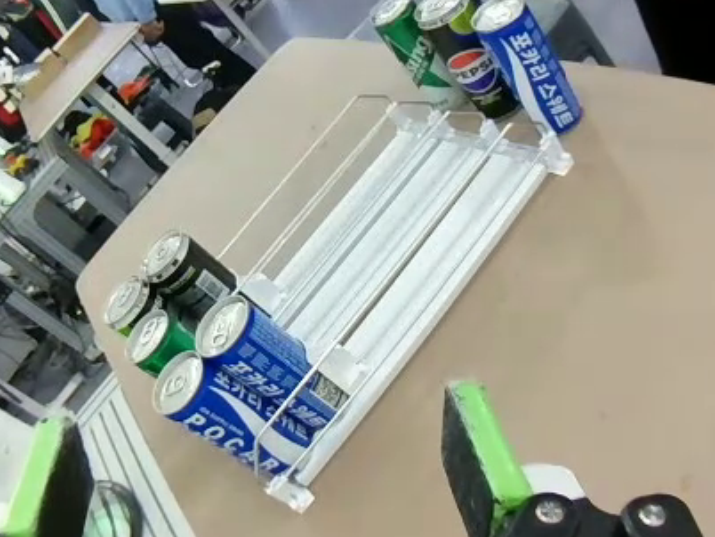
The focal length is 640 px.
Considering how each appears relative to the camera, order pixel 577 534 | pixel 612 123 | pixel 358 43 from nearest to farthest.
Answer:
pixel 577 534
pixel 612 123
pixel 358 43

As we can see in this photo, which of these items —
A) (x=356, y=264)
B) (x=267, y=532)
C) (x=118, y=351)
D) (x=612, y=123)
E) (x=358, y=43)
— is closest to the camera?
(x=267, y=532)

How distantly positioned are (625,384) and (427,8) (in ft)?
1.260

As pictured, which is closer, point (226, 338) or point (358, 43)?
point (226, 338)

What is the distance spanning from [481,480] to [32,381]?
3371mm

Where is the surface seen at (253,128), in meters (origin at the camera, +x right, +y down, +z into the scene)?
(-0.159, -0.215, 0.970)

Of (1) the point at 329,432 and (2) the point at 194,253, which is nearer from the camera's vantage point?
(1) the point at 329,432

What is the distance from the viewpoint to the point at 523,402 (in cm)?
44.5

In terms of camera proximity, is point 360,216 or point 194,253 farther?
point 360,216

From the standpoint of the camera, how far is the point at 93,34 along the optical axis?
2.578m

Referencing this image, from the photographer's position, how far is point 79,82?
2216 mm

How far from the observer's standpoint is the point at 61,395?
274.6cm

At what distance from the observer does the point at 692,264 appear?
0.423 metres

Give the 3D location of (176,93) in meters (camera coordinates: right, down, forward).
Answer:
(-0.896, -0.873, 3.057)

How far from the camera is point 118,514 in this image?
0.837 meters

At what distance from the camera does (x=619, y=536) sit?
0.096 metres

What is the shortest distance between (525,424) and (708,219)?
0.204m

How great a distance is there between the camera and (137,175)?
11.396 ft

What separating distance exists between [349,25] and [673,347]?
2.956 m

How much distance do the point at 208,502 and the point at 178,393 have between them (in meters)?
0.176

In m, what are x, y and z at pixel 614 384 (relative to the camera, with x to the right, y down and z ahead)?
(0.175, 0.080, 0.411)

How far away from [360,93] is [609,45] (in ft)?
4.808

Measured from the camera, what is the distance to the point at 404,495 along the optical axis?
45.7cm
